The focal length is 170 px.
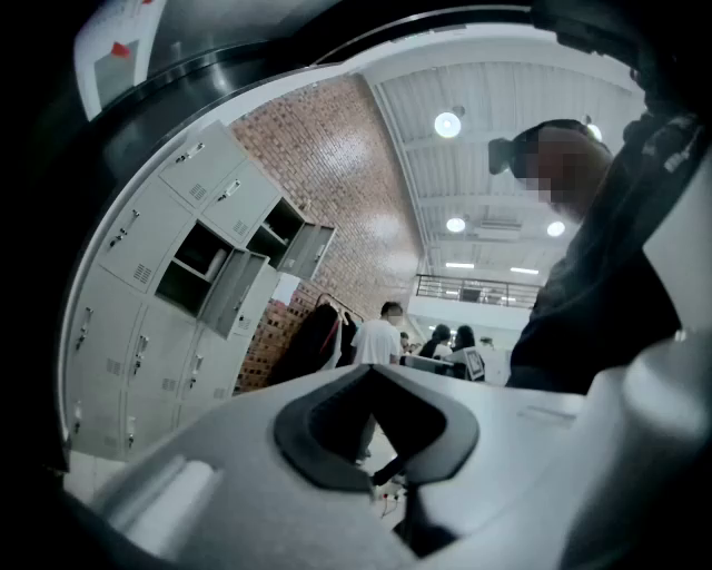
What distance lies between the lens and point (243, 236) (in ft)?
2.553

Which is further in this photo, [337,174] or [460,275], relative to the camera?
[460,275]

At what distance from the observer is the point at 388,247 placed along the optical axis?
3485 millimetres

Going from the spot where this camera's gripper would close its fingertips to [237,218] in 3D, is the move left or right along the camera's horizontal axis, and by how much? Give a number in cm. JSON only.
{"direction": "left", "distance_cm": 64.0}

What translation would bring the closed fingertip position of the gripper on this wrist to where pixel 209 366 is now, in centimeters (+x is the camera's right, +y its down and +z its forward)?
(-77.6, 37.9, 53.5)

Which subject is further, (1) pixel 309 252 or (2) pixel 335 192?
(2) pixel 335 192

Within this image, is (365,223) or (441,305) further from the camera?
(441,305)

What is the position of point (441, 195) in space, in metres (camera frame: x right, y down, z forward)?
(2.592, -2.757, 4.575)

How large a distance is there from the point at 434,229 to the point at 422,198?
149.2 centimetres

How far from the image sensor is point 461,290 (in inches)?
190.27

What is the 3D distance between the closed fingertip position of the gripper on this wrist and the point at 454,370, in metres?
0.253

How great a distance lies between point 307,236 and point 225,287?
23.56 inches

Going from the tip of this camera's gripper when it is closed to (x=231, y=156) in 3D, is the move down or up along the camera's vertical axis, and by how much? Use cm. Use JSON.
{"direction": "up", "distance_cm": 72.4}

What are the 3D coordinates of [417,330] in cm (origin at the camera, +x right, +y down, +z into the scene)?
(207.3, 162.4, 553.2)

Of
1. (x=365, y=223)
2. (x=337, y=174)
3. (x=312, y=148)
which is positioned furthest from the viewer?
(x=365, y=223)

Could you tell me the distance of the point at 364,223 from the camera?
2559 millimetres

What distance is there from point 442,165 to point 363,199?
317.6 centimetres

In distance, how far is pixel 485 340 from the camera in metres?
3.822

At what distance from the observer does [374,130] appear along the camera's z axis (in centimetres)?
250.0

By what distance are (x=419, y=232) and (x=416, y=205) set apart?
1.245 meters

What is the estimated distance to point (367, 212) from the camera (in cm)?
260.9

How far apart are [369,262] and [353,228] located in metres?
0.712

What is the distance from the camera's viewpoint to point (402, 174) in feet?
12.795

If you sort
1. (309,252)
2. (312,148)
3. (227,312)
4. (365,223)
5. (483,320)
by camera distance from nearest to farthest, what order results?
1. (227,312)
2. (309,252)
3. (312,148)
4. (365,223)
5. (483,320)

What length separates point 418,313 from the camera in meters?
4.953

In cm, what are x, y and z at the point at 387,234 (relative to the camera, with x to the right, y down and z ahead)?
(61.1, -101.6, 335.2)

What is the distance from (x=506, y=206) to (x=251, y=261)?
6.434 m
